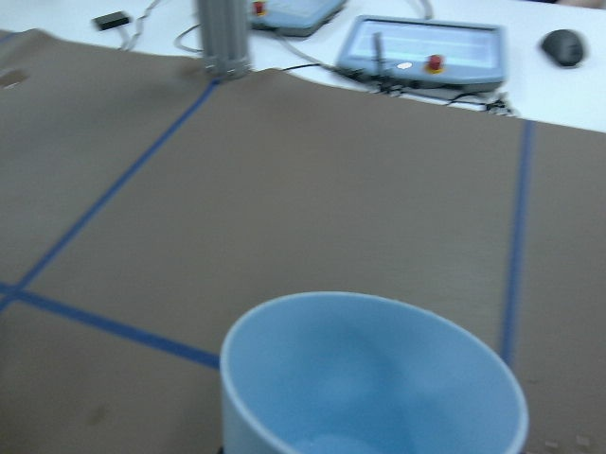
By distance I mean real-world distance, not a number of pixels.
From point <43, 410> to point <545, 300> it is 40 centimetres.
The distance between the camera and point <82, 266> comes out to 39 centimetres.
The camera is separated from point <88, 319> by 35 centimetres.
The straight-line distance between point <82, 266> and point <88, 319> is 6 centimetres.
The distance from point <15, 277> to point <102, 390> is 15 centimetres.
Between point <104, 427> and point <15, 277>, the lens is nearest to point <104, 427>.
The nearer to the camera, of point <545, 300> and point <43, 410>, is point <43, 410>.
